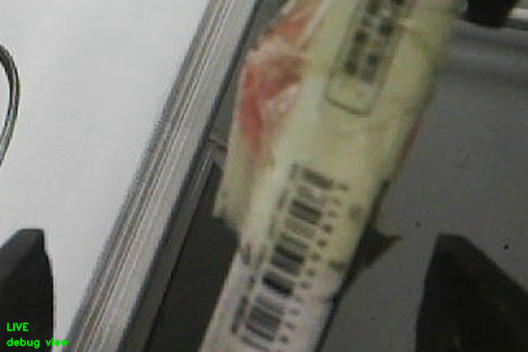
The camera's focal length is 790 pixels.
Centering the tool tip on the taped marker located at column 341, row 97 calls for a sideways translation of 13 millimeters to the right.
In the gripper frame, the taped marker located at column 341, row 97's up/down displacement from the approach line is 34 millimeters up.
